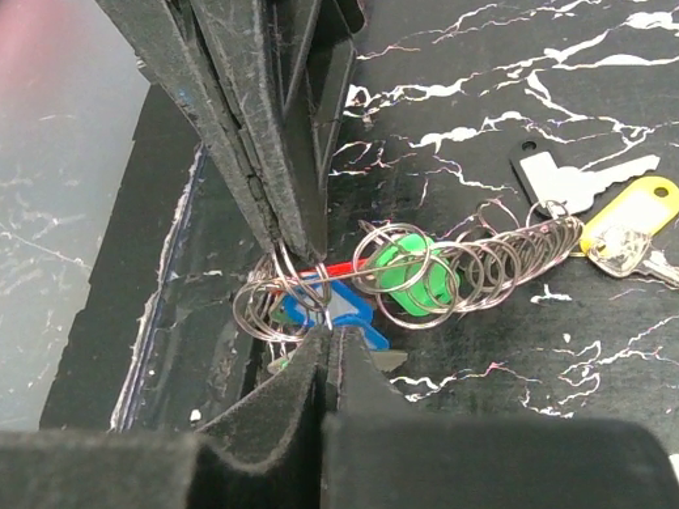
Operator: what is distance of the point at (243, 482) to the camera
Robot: 2 inches.
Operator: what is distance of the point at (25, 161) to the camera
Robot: 17 inches.
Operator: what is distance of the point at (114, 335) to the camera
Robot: 12 inches.
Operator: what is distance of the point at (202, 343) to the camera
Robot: 12 inches.
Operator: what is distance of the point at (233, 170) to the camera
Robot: 5 inches.
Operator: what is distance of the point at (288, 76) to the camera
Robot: 6 inches.
